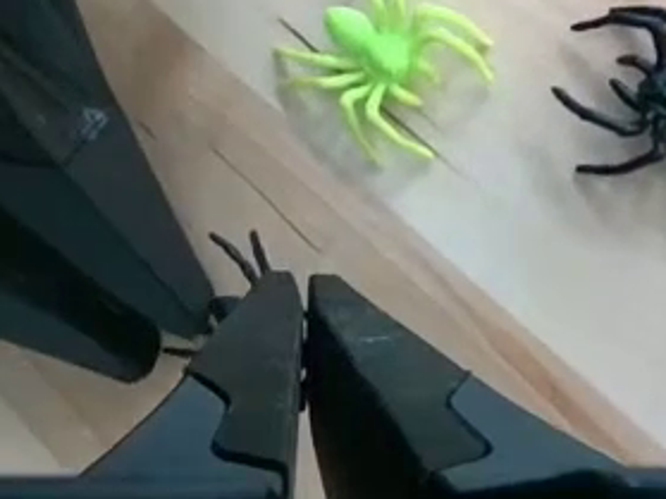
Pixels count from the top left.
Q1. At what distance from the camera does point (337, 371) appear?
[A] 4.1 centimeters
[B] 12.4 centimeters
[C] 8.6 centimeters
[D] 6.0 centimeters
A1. [C] 8.6 centimeters

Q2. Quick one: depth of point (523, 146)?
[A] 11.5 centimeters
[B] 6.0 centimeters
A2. [A] 11.5 centimeters

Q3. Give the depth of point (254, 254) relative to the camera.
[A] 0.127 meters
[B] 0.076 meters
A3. [A] 0.127 meters

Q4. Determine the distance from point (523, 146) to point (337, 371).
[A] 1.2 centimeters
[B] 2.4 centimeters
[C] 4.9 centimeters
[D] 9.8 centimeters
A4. [C] 4.9 centimeters

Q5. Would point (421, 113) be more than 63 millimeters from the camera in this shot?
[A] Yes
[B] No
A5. [A] Yes

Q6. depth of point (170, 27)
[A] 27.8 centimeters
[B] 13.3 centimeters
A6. [B] 13.3 centimeters

